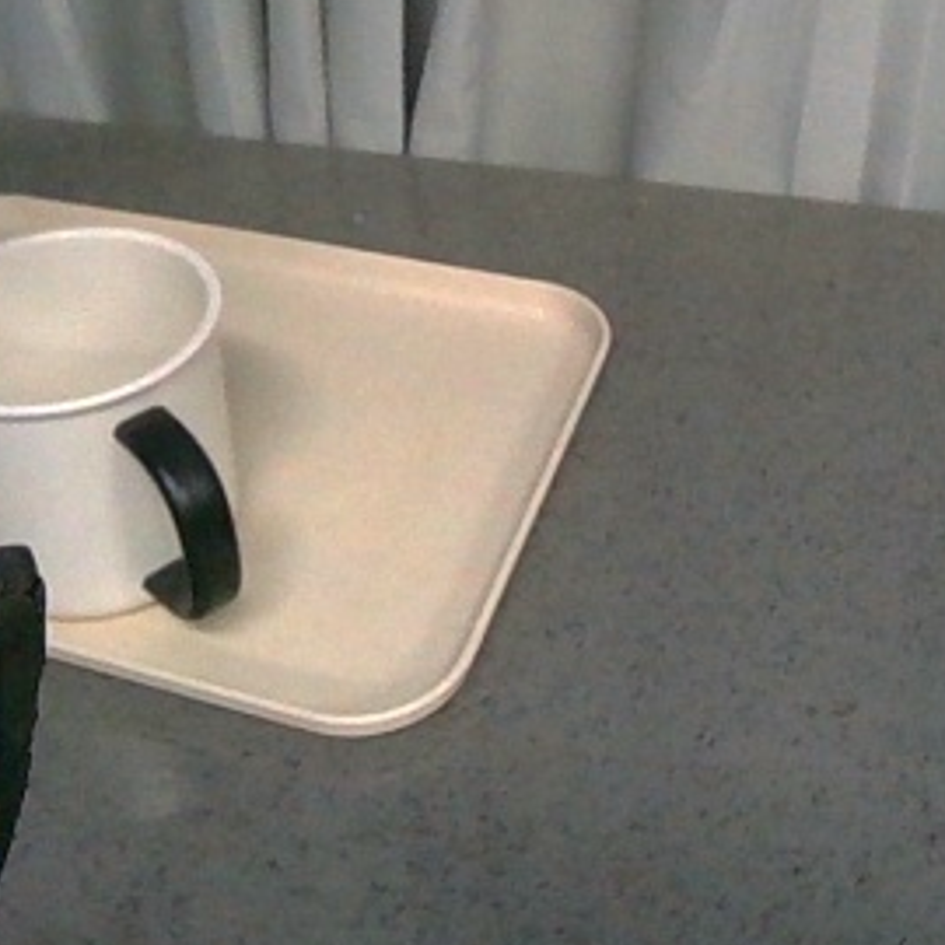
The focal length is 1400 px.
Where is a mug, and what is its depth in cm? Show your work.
Pixel: (61, 369)
Edges: (48, 234), (74, 618)
Size in pixels = √((74 − 48)² + (618 − 234)²) = 385 px
Actual size ≈ 12.0 cm
Depth = focal length × actual size ÷ size in pixels = 1400 × 12.0 ÷ 385 = 43.6 cm
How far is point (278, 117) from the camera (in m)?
0.683
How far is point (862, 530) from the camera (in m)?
0.450
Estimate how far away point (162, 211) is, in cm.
63.4
